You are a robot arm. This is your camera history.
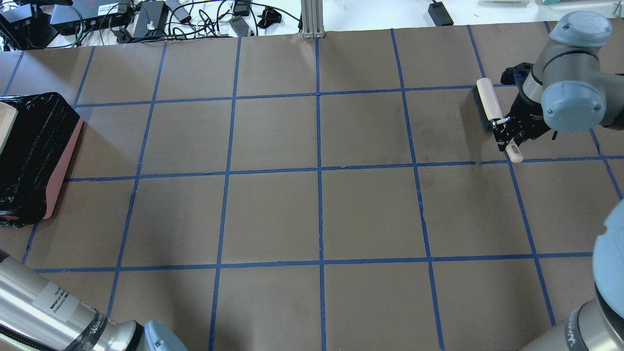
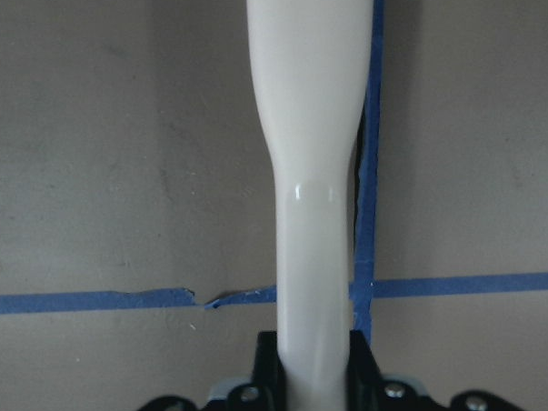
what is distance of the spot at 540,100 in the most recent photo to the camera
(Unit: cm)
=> 18.5 cm
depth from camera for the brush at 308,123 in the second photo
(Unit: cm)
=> 13.4 cm
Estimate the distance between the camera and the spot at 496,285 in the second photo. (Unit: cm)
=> 21.0 cm
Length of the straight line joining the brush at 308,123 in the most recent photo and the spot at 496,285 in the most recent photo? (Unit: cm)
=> 14.3 cm
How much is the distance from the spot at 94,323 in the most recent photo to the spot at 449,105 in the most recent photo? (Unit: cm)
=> 19.6 cm
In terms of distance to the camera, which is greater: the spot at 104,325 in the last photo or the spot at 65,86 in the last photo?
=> the spot at 104,325 in the last photo
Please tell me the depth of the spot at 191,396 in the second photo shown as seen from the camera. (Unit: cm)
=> 22.2 cm
